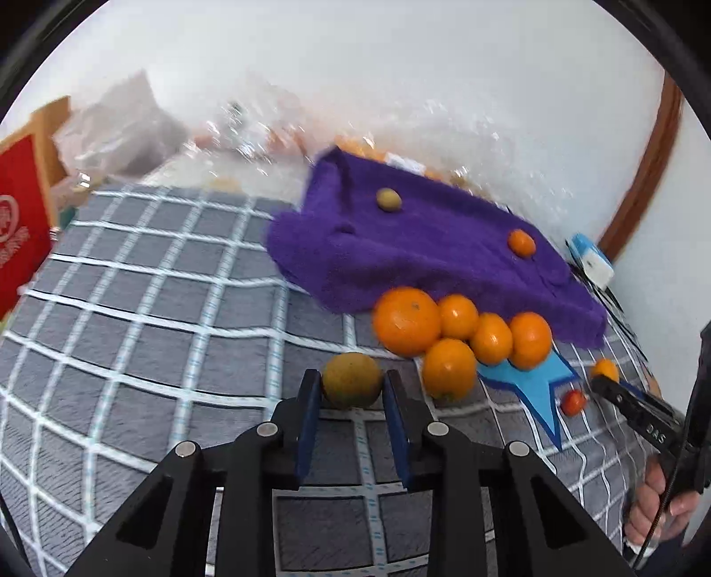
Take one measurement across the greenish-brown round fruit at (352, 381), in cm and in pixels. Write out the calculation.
Real size ≈ 2.4 cm
Endpoints: (350, 352), (354, 407)
Size in the image = sqrt((354 - 350)^2 + (407 - 352)^2) = 55 px
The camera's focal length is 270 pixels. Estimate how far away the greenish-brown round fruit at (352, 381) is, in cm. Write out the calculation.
Distance = focal length * real size / size in the image = 270 * 2.4 / 55 = 11.8 cm
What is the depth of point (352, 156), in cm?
29.3
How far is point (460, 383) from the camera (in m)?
0.13
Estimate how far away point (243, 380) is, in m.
0.12
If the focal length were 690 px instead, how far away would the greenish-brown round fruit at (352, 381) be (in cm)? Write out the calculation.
Distance = focal length * real size / size in the image = 690 * 2.4 / 55 = 30.1 cm
